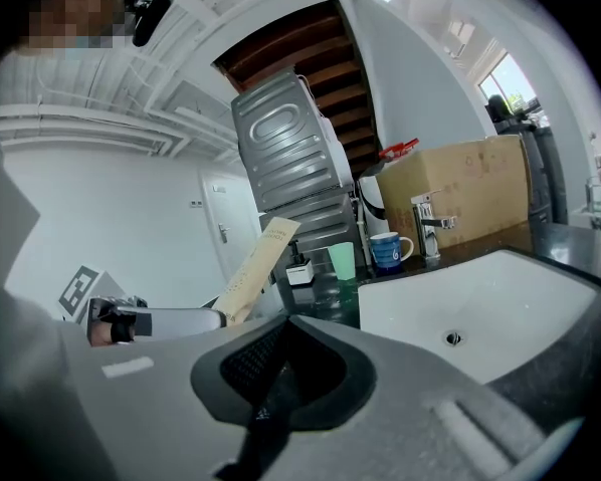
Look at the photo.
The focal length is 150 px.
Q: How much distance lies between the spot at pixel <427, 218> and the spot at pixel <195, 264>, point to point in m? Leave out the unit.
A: 2.27
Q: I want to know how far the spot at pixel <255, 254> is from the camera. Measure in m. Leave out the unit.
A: 0.19
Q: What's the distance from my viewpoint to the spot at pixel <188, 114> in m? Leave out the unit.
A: 1.12
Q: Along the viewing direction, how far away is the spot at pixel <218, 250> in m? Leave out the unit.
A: 2.15
